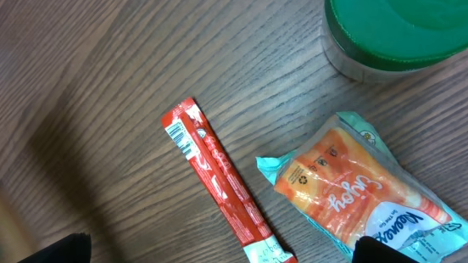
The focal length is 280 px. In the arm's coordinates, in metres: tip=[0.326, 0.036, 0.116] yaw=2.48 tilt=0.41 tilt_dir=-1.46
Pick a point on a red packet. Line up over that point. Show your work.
Red packet: at (185, 122)
Spot straight below the gripper: (266, 177)
Gap right in the image ≈ -0.068 m
Gap up in the image ≈ 0.037 m
Image right, in the arm's axes = (cos(yaw), sin(yaw)) = (cos(2.48), sin(2.48)) = (-0.789, 0.614)
Image up, in the arm's axes = (-sin(yaw), cos(yaw)) = (-0.614, -0.789)
Move = gap right × image right + gap up × image up = -0.068 × (-0.789, 0.614) + 0.037 × (-0.614, -0.789) = (0.031, -0.071) m
Target = tip + move = (0.326, 0.036) + (0.031, -0.071) = (0.357, -0.035) m
Length of the move = √(0.031² + (-0.071)²) = 0.077 m
Lined up before moving (within 0.02 m)? 0.077 ≥ 0.02, so no
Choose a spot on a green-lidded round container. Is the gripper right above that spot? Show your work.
Green-lidded round container: at (392, 34)
Spot straight below the gripper: (266, 177)
Gap right in the image ≈ 0.056 m
Gap up in the image ≈ 0.076 m
Image right, in the arm's axes = (cos(yaw), sin(yaw)) = (cos(2.48), sin(2.48)) = (-0.789, 0.614)
Image up, in the arm's axes = (-sin(yaw), cos(yaw)) = (-0.614, -0.789)
Move = gap right × image right + gap up × image up = 0.056 × (-0.789, 0.614) + 0.076 × (-0.614, -0.789) = (-0.091, -0.026) m
Target = tip + move = (0.326, 0.036) + (-0.091, -0.026) = (0.235, 0.010) m
Length of the move = √((-0.091)² + (-0.026)²) = 0.095 m
Lined up (within 0.02 m)? 0.095 ≥ 0.02, so no
